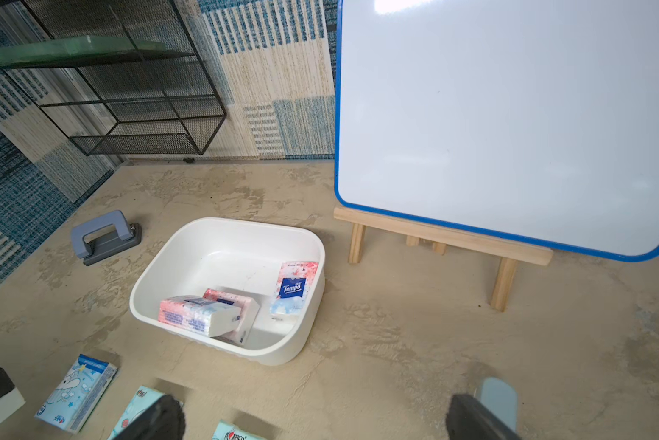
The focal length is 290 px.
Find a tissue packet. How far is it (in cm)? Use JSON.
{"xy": [66, 410], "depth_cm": 33.6}
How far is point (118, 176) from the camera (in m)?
0.738
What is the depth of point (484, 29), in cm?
23.3
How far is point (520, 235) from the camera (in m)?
0.279
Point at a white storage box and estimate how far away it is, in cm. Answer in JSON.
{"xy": [224, 255], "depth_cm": 47.0}
